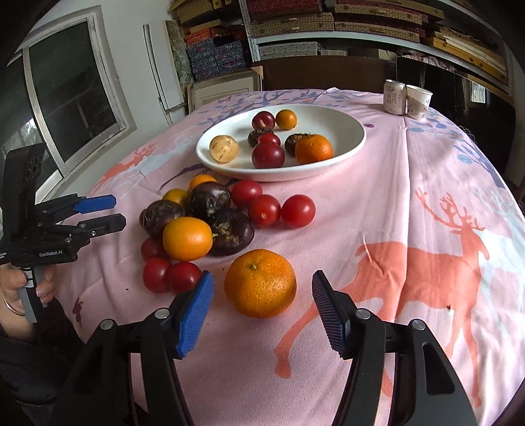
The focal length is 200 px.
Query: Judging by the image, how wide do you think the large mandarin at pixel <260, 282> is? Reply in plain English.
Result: The large mandarin at pixel <260, 282> is approximately 4.4 cm in width.
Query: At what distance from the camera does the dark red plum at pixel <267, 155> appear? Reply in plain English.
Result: Along the camera's viewing axis, the dark red plum at pixel <267, 155> is 21.7 cm out.
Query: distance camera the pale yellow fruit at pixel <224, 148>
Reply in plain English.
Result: The range from the camera to the pale yellow fruit at pixel <224, 148> is 24.3 cm.
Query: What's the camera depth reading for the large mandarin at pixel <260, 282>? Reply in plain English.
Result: From the viewpoint of this photo, the large mandarin at pixel <260, 282> is 11.0 cm away.
